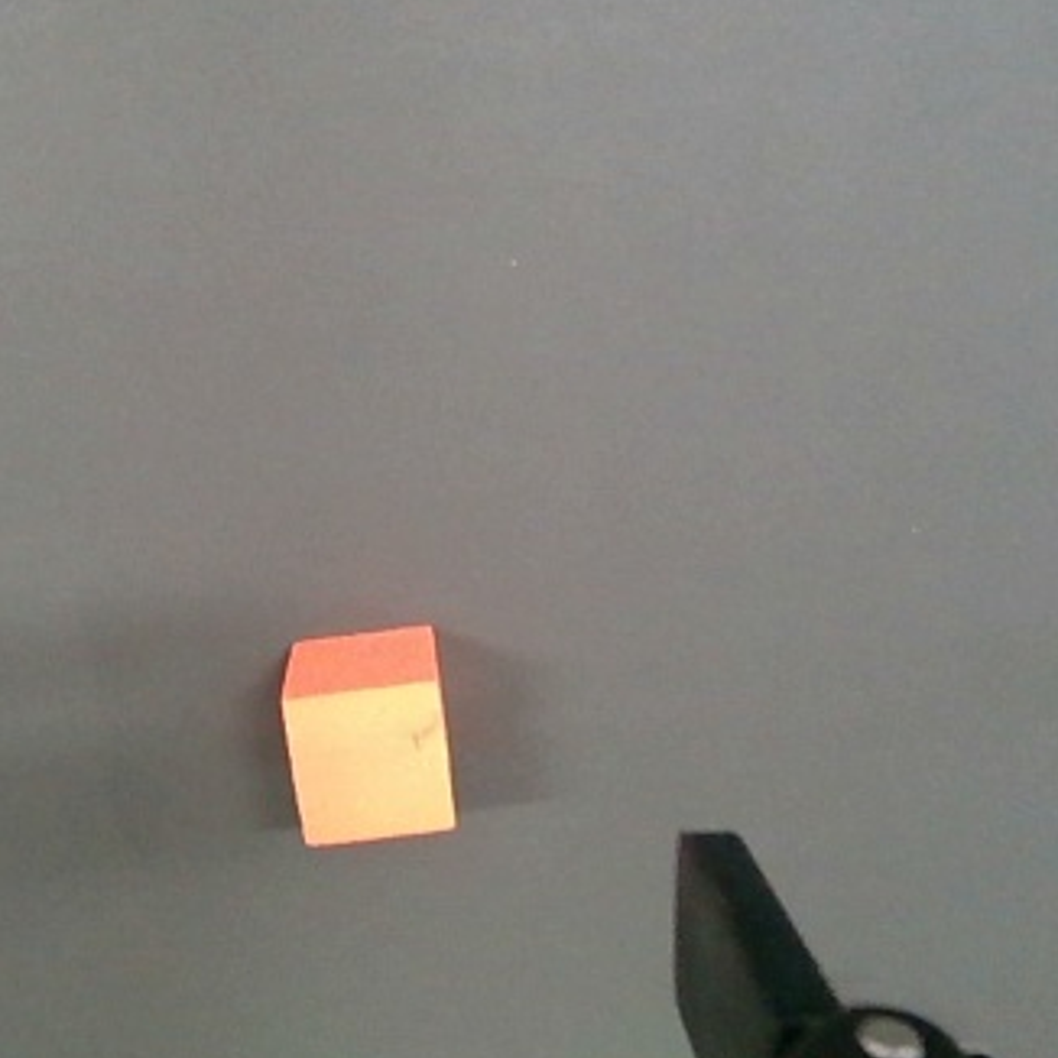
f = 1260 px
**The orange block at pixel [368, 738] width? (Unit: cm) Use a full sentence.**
A grasp on the orange block at pixel [368, 738] requires a jaw opening of about 6.2 centimeters.

